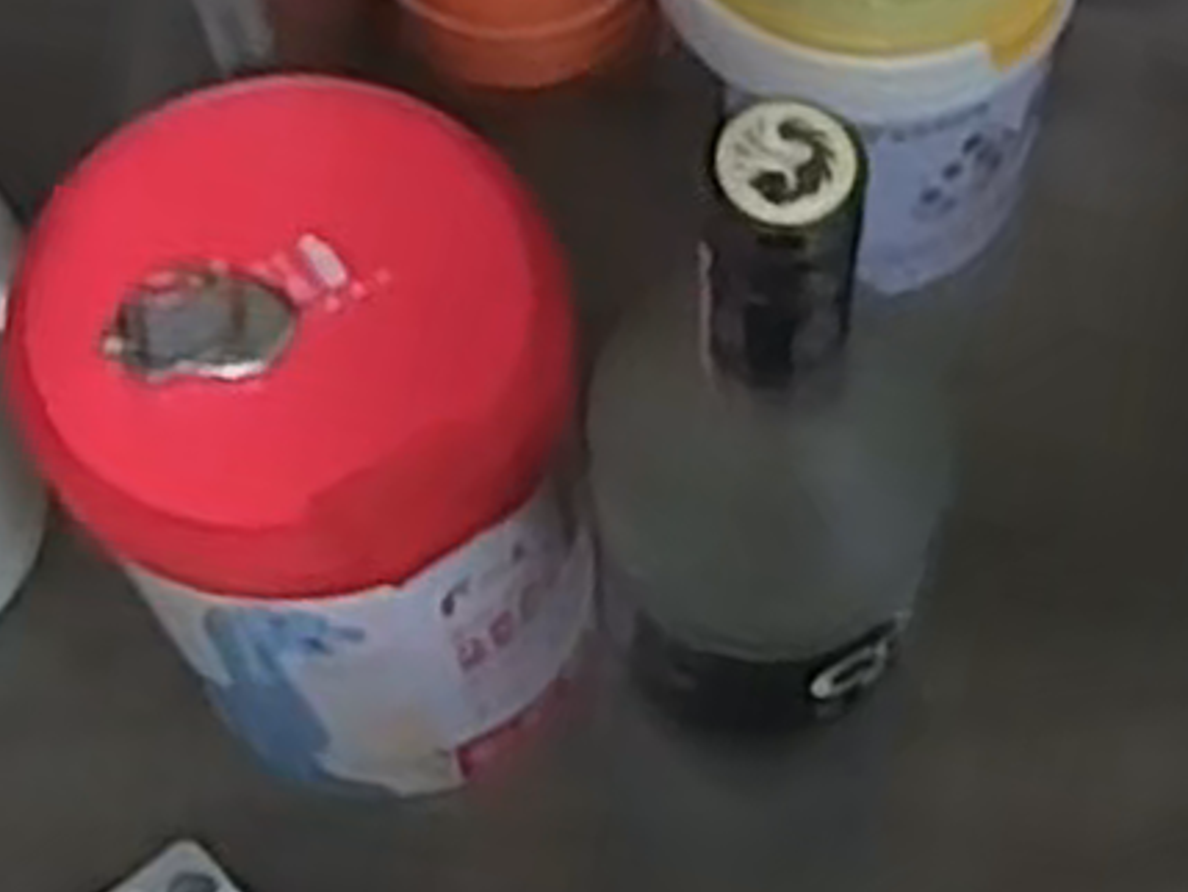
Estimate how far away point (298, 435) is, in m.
0.526
